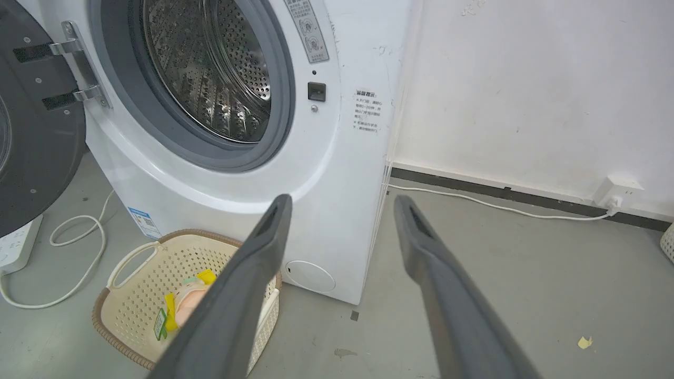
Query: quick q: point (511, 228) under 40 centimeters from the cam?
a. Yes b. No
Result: b
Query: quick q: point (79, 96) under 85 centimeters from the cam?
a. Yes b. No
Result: a
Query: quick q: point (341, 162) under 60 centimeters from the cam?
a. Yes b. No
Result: a
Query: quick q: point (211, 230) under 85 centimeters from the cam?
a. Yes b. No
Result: a
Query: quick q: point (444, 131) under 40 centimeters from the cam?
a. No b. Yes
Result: a
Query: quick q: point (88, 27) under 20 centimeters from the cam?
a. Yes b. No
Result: b
